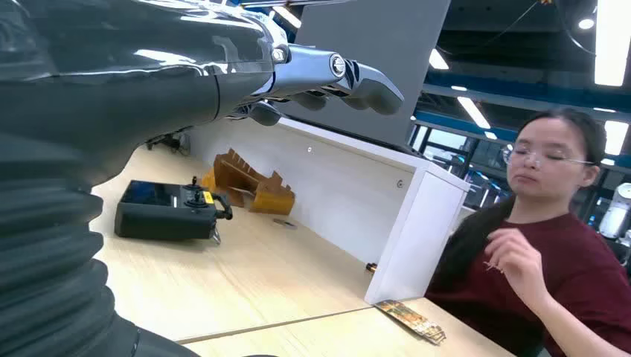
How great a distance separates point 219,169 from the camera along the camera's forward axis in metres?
0.976
